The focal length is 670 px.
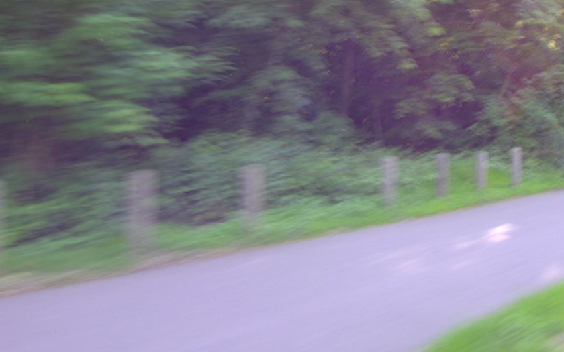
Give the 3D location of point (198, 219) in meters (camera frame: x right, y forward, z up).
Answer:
(-1.14, 9.01, -0.56)

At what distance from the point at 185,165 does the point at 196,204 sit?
24.3 inches

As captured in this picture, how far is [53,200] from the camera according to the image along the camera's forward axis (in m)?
7.70

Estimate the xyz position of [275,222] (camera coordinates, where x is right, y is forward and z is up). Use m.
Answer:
(-0.09, 8.50, -0.56)

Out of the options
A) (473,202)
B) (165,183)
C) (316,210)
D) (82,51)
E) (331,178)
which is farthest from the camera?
(473,202)

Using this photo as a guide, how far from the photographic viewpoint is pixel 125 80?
7631 mm

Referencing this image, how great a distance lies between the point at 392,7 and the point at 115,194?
19.7 feet

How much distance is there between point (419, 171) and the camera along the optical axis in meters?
13.2

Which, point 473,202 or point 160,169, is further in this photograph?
point 473,202

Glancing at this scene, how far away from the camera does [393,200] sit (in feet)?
35.5

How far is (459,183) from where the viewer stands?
13.7 m

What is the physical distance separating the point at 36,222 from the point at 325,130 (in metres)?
9.35

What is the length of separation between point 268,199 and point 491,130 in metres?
12.5

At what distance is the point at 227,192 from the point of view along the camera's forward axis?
9.23m

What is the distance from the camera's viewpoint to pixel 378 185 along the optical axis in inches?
458

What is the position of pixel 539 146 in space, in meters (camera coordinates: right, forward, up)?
(7.31, 19.44, 0.84)

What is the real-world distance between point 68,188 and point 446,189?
7.27 metres

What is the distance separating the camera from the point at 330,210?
382 inches

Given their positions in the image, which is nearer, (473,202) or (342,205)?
(342,205)

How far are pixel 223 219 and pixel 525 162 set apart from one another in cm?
1116

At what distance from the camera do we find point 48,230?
306 inches

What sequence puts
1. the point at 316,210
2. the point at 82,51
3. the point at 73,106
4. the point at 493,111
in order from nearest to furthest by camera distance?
the point at 73,106, the point at 82,51, the point at 316,210, the point at 493,111

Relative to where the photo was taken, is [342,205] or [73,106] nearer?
[73,106]
